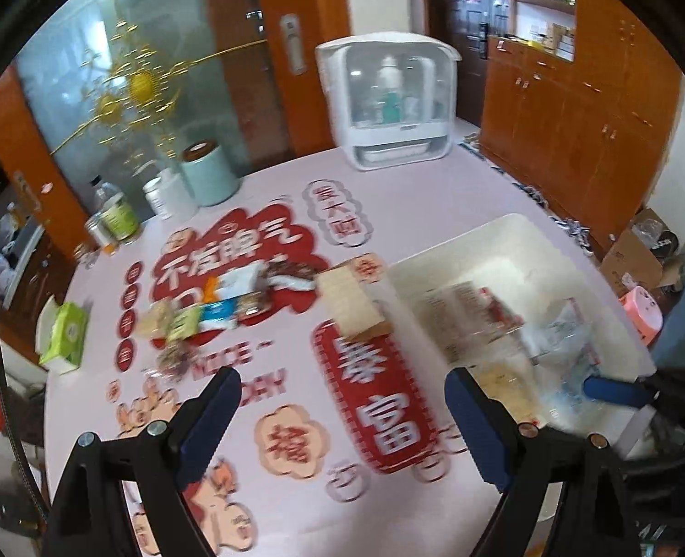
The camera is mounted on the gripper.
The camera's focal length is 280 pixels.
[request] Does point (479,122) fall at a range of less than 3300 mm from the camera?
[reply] Yes.
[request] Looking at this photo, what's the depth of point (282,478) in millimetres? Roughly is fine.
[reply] 250 mm.
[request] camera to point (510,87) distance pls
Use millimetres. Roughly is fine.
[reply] 1366 mm.
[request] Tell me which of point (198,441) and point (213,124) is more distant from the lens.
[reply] Point (213,124).
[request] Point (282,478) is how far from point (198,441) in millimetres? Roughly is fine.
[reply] 250 mm.
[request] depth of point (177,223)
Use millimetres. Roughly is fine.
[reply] 567 mm.
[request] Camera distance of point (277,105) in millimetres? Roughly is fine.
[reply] 581 mm.
